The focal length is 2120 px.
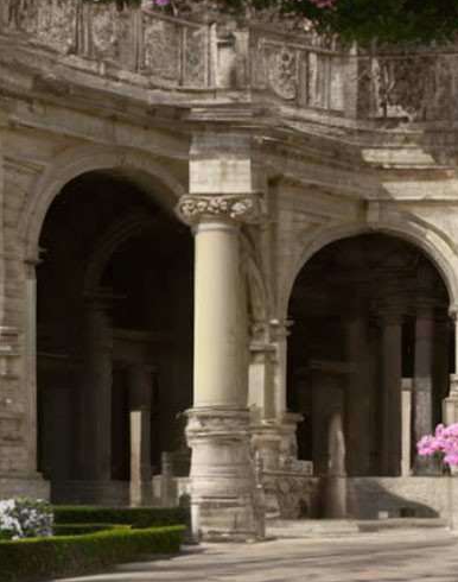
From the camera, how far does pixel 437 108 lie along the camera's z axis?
3910 cm

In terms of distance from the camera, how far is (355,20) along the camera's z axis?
44.1 ft

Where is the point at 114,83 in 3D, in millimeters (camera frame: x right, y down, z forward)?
(-1947, -3514, 35975)

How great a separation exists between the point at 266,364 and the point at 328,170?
3.73 meters

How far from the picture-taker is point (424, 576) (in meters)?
23.5

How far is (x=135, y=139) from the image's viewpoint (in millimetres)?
36144

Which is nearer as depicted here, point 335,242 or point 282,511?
point 282,511

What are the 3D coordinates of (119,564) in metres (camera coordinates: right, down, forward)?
(-1.36, 3.40, 26.73)

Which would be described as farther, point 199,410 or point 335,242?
point 335,242

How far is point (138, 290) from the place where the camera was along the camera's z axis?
45.6 meters

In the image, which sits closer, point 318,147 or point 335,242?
point 318,147

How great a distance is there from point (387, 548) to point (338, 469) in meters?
13.4

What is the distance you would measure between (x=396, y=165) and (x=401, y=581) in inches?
675

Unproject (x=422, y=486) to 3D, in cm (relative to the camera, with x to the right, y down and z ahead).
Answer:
(366, 367, 4012)

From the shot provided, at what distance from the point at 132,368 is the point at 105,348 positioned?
2.00 meters

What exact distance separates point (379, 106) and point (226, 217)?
19.6ft

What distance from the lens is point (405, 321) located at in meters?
47.8

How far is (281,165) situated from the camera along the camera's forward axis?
122 feet

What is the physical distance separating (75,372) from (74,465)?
7.22 feet

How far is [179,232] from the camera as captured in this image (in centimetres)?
4341

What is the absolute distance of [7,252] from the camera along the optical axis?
111ft
